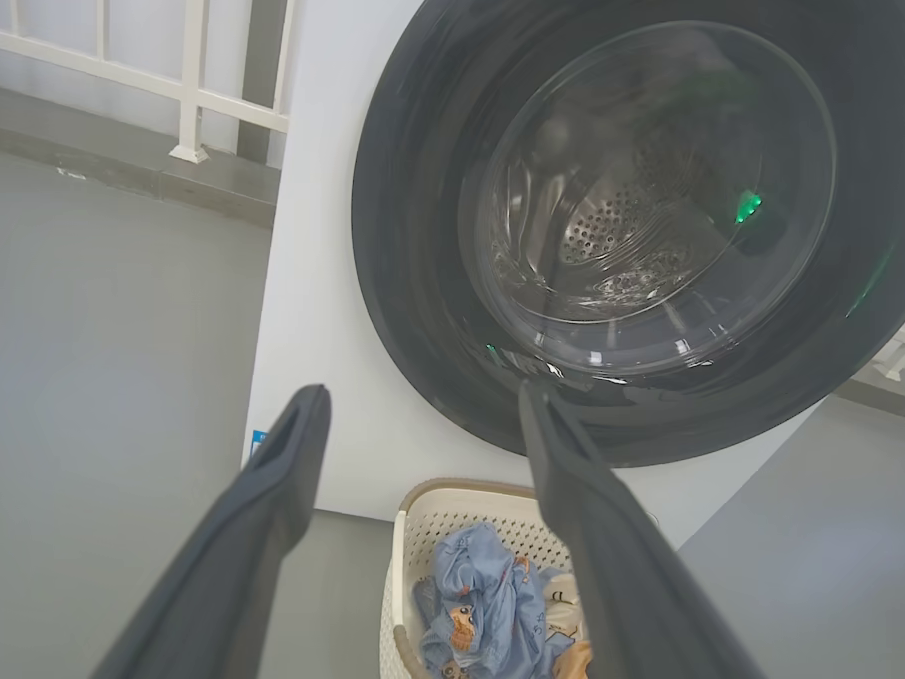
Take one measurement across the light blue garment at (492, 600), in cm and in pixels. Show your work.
True size ≈ 13.5 cm
Edge pixels: (415, 600), (543, 600)
Size in the image = 543 − 415 = 128 px
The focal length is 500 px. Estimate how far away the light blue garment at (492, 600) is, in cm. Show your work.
Distance = focal length × true size / size in the image = 500 × 13.5 / 128 = 52.7 cm
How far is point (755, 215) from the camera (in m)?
0.44
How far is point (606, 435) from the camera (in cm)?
47.6
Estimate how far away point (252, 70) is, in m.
1.08
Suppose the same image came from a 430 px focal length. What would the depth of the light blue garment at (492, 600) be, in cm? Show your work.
Distance = focal length × true size / size in the image = 430 × 13.5 / 128 = 45.4 cm
